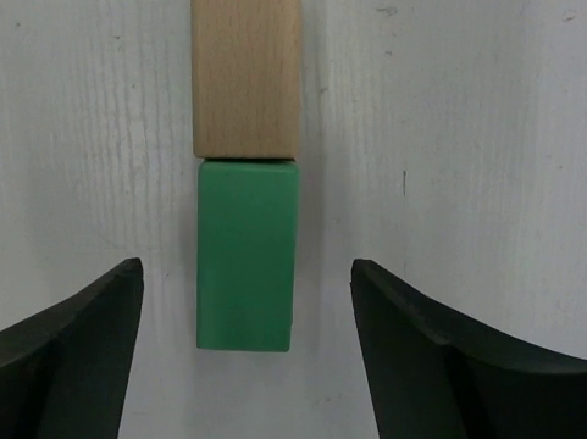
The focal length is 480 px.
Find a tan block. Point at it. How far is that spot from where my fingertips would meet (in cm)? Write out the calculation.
Where the fingertips would meet: at (250, 256), depth ≈ 14.9 cm
Tan block: at (247, 7), depth ≈ 12.7 cm
Ahead = object depth − fingertip depth = 12.7 − 14.9 = -2.2 cm
Right of the fingertips ≈ -0.1 cm
Down from the fingertips ≈ -6.9 cm
Distance = √(ahead² + right² + down²) = √((-2.2)² + (-0.1)² + (-6.9)²) = 7.2 cm
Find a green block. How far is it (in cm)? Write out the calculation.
Pixel: (247, 234)
Opposite edges: (244, 349), (249, 162)
Size in pixels = √((249 − 244)² + (349 − 162)²) = 187 px
Actual size ≈ 5.7 cm
Depth = focal length × actual size / size in pixels = 480 × 5.7 / 187 = 14.6 cm
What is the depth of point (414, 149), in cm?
17.6
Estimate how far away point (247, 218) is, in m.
0.139
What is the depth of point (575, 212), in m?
0.179
